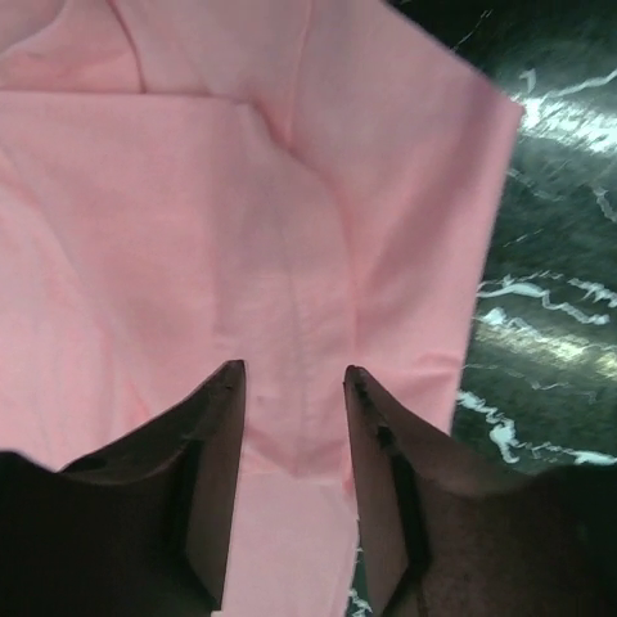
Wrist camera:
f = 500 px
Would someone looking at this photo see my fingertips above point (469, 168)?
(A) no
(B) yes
(A) no
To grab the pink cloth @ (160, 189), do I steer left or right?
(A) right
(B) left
(B) left
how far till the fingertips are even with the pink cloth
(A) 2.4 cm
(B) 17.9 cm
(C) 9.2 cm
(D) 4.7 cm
(C) 9.2 cm
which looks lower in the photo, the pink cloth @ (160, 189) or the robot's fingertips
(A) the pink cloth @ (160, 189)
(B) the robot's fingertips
(B) the robot's fingertips
